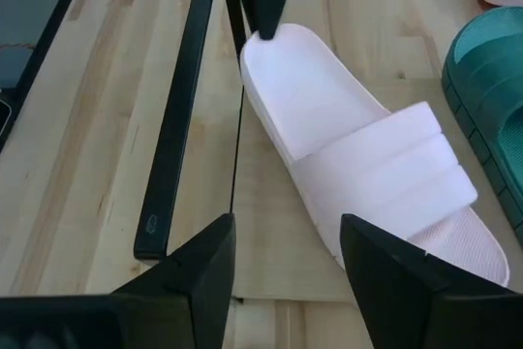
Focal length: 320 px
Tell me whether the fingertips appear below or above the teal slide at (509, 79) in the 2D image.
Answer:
below
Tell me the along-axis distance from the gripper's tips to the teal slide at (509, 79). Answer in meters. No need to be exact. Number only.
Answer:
0.12
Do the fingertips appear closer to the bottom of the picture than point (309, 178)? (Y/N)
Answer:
Y
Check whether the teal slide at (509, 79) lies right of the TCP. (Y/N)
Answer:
Y
